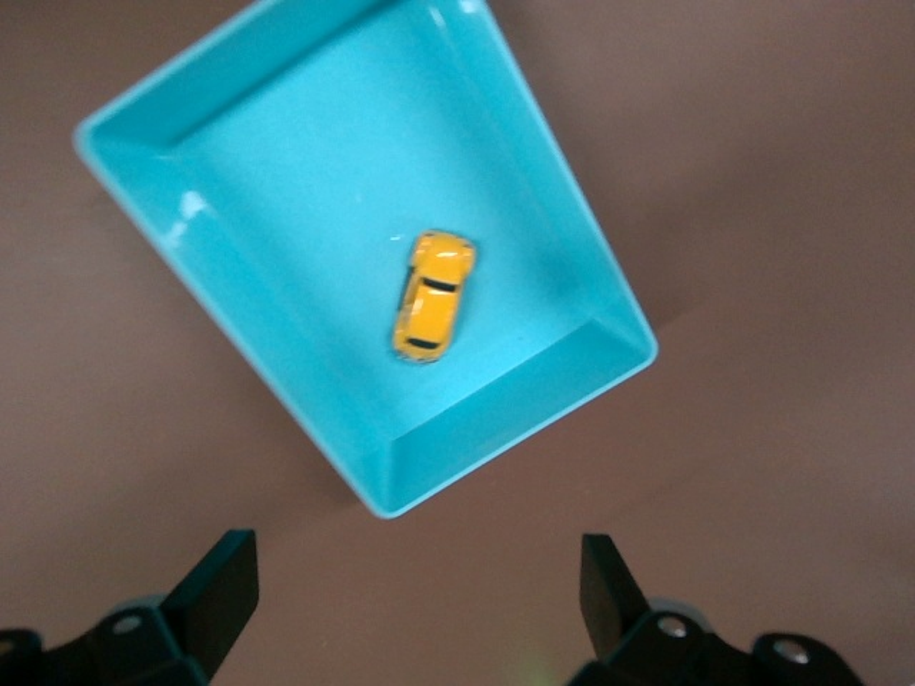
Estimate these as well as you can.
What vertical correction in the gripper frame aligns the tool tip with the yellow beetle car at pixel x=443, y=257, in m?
The gripper should go 0.096 metres up.
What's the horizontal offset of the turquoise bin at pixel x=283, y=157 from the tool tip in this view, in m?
Should be 0.122 metres to the left.
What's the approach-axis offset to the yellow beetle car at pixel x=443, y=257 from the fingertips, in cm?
Around 28.5 centimetres to go.
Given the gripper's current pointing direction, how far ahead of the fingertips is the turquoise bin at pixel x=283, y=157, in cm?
Looks like 28.0 centimetres.
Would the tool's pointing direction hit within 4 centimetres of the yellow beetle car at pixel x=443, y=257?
no
